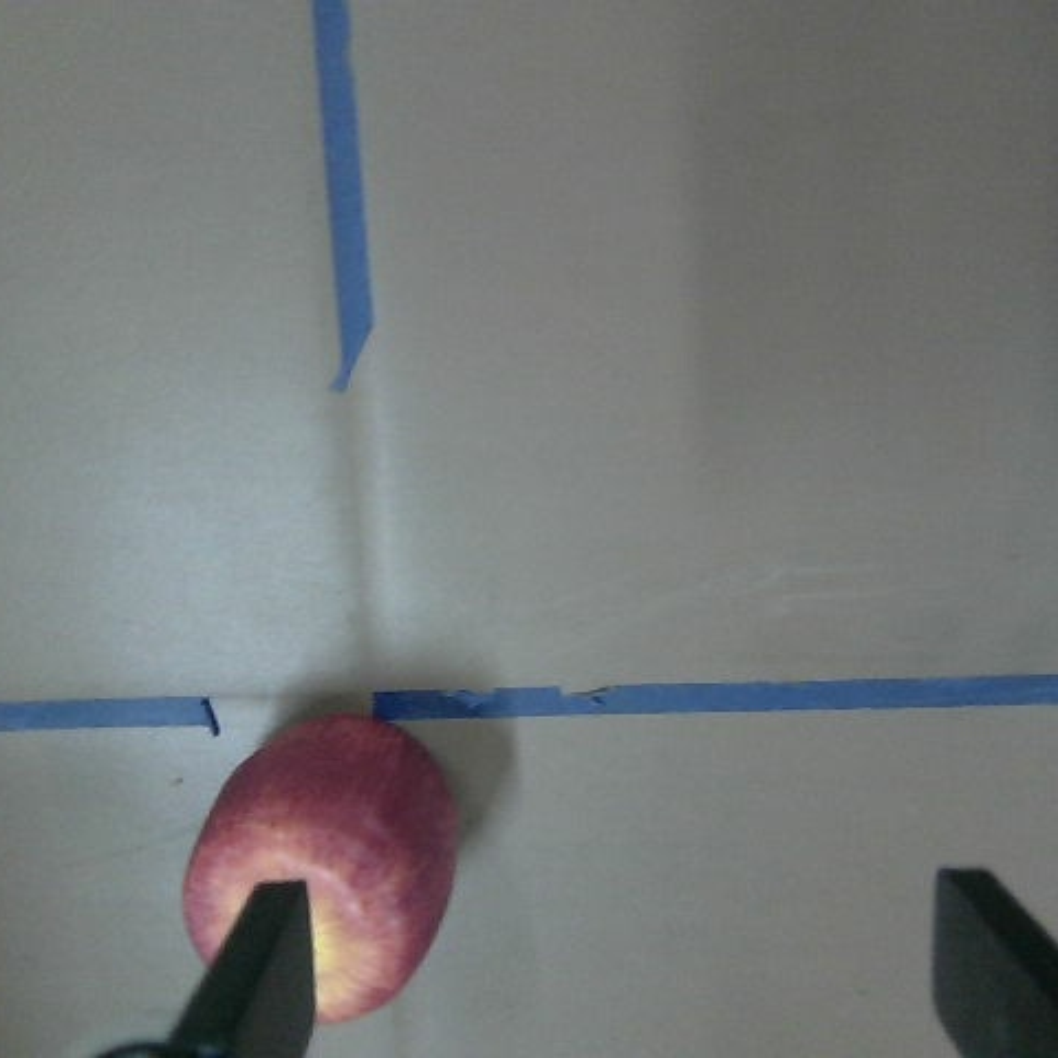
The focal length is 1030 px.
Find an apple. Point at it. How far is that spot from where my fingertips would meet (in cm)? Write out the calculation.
Where the fingertips would meet: pixel (615, 898), depth ≈ 16.0 cm
Apple: pixel (342, 805), depth ≈ 27.0 cm
Forward = object depth - fingertip depth = 27.0 - 16.0 = 11.0 cm
Right of the fingertips ≈ -6.4 cm
Down from the fingertips ≈ 1.5 cm
Distance = sqrt(forward^2 + right^2 + down^2) = sqrt(11.0^2 + (-6.4)^2 + 1.5^2) = 12.8 cm
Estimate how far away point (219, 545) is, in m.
0.308
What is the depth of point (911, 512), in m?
0.300
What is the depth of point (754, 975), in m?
0.343
